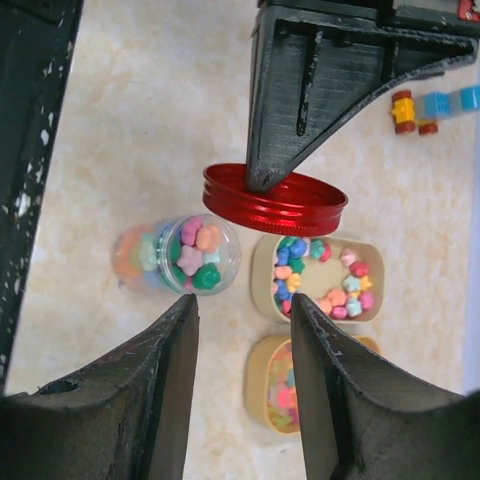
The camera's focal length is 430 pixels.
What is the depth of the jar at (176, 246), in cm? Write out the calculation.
Actual size: about 5.7 cm
Endpoints: (176, 218), (176, 292)
Size in the image = 292 - 218 = 74 px
Depth = focal length * actual size / size in the image = 430 * 5.7 / 74 = 33.1 cm
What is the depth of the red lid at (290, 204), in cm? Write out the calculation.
Actual size: about 5.9 cm
Endpoints: (204, 189), (340, 213)
Size in the image = sqrt((340 - 204)^2 + (213 - 189)^2) = 138 px
Depth = focal length * actual size / size in the image = 430 * 5.9 / 138 = 18.4 cm
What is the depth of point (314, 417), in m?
0.091
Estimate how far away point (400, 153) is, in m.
0.670
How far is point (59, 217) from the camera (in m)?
0.371
